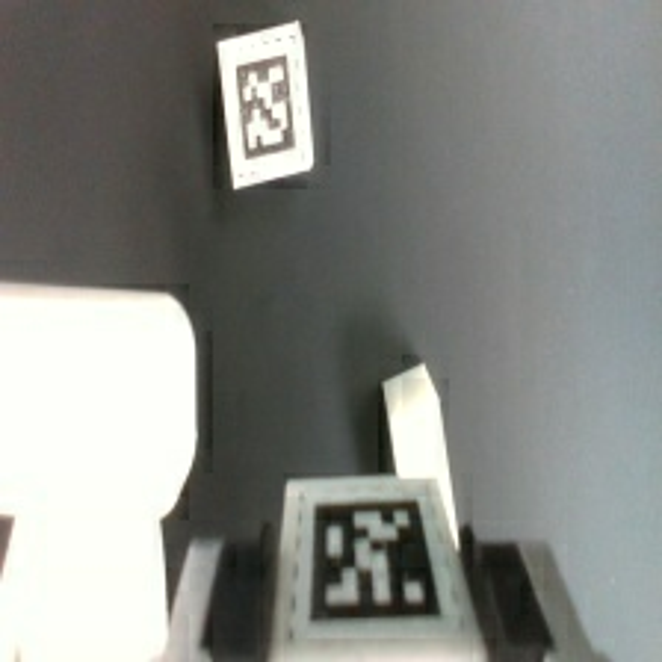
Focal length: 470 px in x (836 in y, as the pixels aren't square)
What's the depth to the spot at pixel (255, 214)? 0.211 m
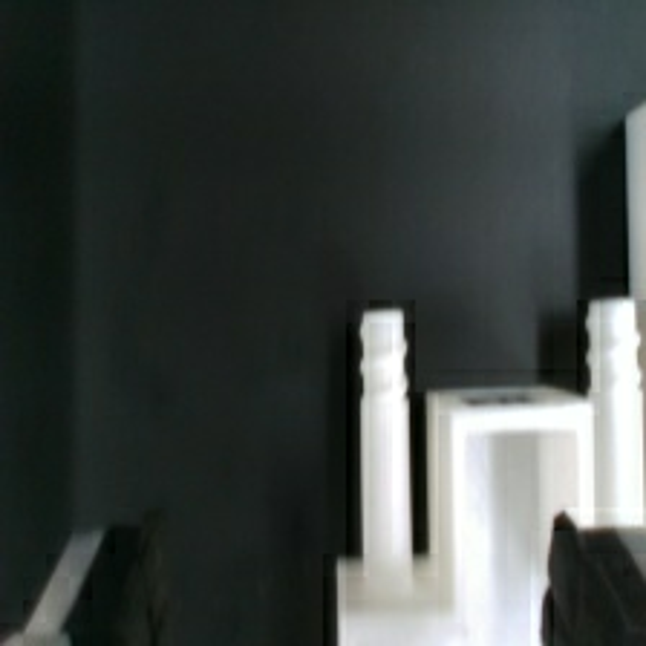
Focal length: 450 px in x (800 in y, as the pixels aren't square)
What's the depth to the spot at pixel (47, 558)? 0.151 m
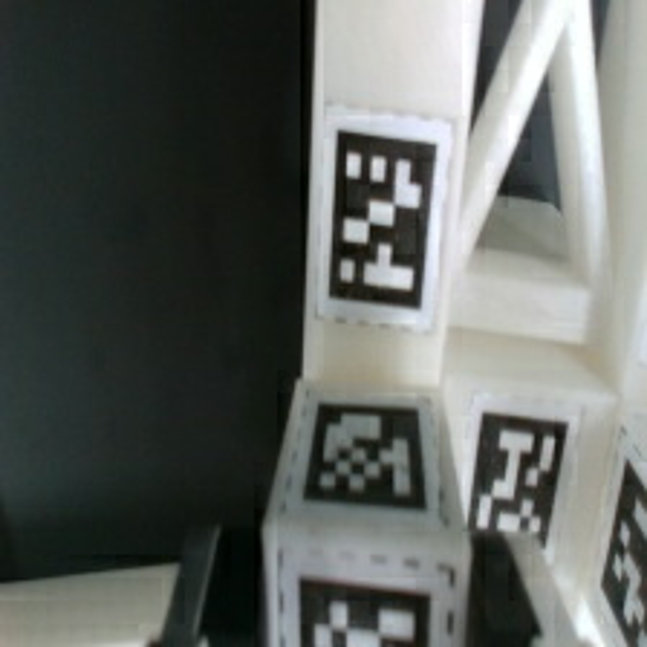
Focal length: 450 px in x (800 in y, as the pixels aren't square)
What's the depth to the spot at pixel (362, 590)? 0.068 m
